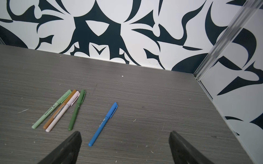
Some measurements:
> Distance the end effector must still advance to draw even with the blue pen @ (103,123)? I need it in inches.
5.2 in
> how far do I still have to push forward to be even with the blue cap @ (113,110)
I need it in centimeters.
17.5 cm
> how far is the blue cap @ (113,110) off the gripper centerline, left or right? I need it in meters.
0.038 m left
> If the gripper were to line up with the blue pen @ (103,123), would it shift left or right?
left
